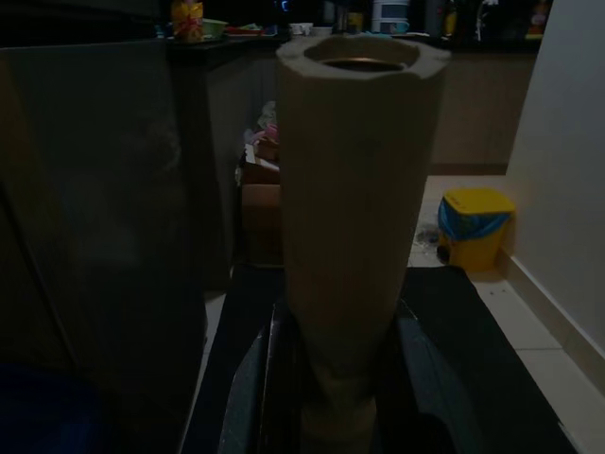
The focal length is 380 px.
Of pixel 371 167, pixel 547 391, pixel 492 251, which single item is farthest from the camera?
pixel 492 251

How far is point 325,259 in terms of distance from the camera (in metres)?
0.07

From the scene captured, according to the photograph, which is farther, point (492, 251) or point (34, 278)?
point (492, 251)

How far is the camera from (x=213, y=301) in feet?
3.59

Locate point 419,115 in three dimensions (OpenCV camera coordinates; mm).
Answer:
(18, -16, 60)

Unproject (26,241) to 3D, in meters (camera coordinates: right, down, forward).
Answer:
(-0.260, 0.019, 0.363)

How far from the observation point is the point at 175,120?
74.7 centimetres

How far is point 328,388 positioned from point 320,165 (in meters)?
0.05

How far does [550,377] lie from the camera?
88.2cm

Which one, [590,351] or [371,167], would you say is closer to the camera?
[371,167]

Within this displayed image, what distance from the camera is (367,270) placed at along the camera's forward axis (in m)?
0.07

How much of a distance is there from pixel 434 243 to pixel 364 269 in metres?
1.41

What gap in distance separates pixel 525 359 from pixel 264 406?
1053 millimetres

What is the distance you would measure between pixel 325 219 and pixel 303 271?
1.3 centimetres

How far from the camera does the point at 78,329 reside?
418 mm

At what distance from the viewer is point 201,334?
925 millimetres

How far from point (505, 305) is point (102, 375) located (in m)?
1.03

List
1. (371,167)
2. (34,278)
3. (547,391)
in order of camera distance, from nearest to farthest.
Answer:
1. (371,167)
2. (34,278)
3. (547,391)

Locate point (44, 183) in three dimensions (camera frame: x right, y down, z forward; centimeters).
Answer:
(-22.7, -3.4, 33.9)

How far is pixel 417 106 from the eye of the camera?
5.9cm

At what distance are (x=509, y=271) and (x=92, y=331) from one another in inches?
45.29

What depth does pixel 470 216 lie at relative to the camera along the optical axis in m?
1.16

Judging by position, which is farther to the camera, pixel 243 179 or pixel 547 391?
pixel 243 179
